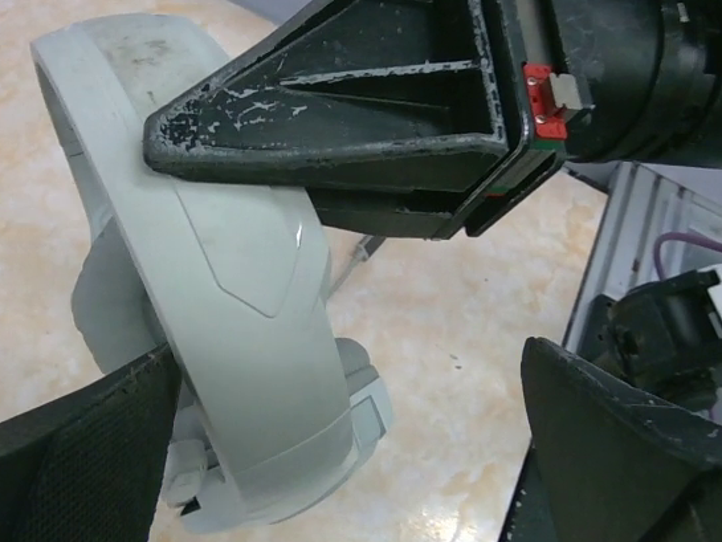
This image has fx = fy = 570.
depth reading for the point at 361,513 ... 412 millimeters
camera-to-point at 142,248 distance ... 126 millimeters
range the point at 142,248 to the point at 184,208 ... 13 millimeters
